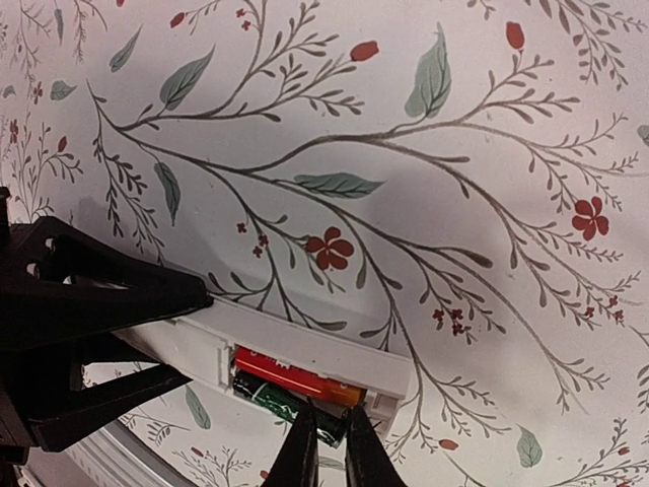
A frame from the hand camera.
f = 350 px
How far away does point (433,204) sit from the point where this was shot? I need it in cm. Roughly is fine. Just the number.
10
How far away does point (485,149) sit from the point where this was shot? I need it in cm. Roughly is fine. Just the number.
10
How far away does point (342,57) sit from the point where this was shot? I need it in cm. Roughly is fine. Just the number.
10
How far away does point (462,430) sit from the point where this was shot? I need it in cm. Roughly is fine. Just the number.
11
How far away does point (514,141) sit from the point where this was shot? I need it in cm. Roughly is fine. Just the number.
9
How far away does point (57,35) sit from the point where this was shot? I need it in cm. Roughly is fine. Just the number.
14
